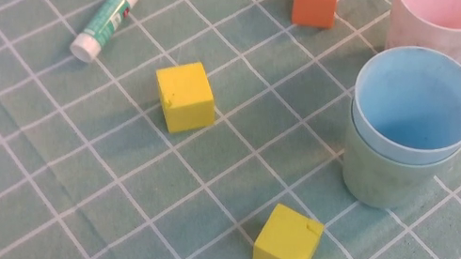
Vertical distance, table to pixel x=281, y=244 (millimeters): 36
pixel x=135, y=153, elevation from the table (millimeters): 0
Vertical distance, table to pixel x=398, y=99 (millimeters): 64
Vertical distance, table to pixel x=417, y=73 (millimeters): 88
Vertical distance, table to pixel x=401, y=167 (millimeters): 78
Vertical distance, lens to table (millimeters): 379
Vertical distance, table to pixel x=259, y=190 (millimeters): 0
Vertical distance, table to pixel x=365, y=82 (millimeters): 92
